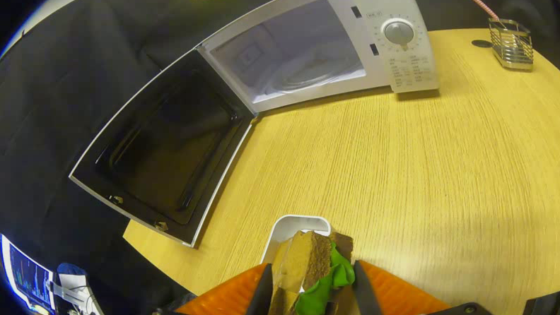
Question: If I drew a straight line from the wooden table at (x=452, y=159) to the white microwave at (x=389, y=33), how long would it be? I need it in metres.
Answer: 0.201 metres.

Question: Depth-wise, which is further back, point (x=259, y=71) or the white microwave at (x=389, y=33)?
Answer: Point (x=259, y=71).

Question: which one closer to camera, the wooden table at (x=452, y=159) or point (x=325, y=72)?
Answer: The wooden table at (x=452, y=159).

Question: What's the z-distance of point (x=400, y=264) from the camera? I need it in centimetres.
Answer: 18.2 centimetres.

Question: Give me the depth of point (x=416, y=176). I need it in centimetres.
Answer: 22.9 centimetres.

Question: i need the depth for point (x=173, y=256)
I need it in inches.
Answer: 15.4 inches.

